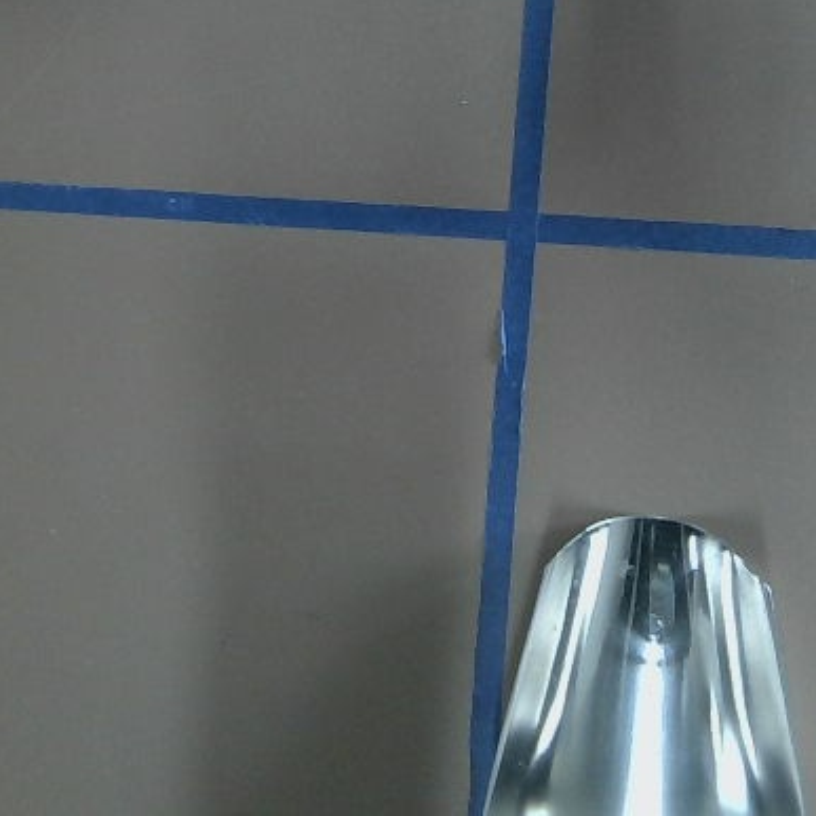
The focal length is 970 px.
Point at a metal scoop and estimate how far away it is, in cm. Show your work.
Pixel: (646, 709)
Opposite edges: (519, 667), (779, 667)
Size in pixels = 779 − 519 = 260 px
Physical size ≈ 8.3 cm
Distance from the camera = focal length × physical size / size in pixels = 970 × 8.3 / 260 = 31.0 cm
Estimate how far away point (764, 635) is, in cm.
31.5
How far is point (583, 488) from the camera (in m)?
0.334
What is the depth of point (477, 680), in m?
0.336
